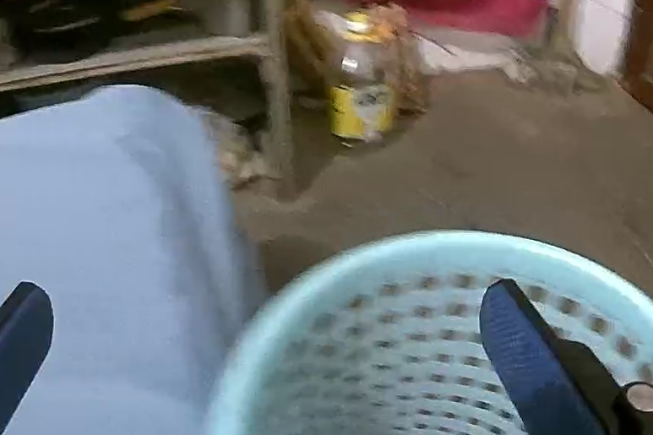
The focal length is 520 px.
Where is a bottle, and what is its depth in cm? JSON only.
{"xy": [361, 82], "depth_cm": 120.6}
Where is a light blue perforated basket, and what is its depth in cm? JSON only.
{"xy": [367, 356], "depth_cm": 31.1}
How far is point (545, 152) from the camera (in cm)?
120.0
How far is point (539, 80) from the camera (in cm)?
147.4
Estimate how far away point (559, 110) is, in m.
1.36
